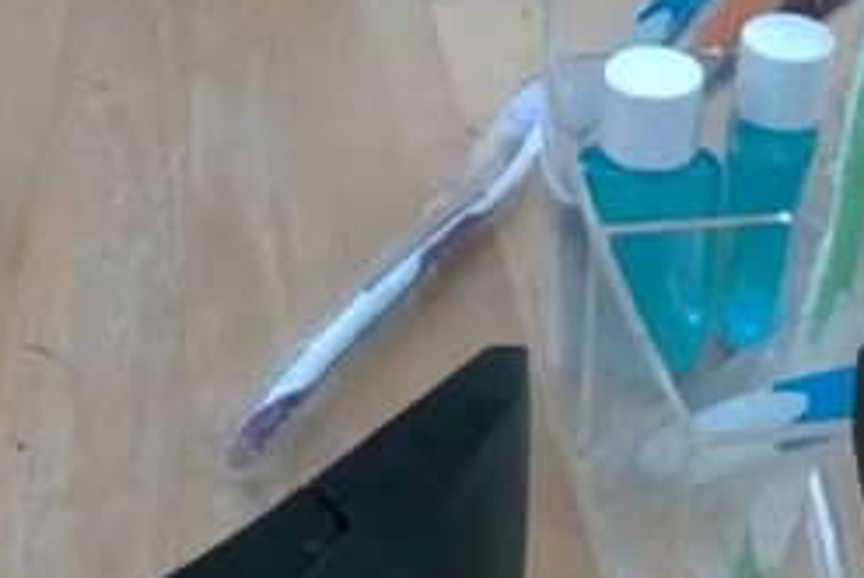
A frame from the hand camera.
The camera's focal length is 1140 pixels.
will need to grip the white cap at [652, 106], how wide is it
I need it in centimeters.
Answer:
2.1
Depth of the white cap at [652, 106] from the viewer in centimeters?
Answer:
23.8
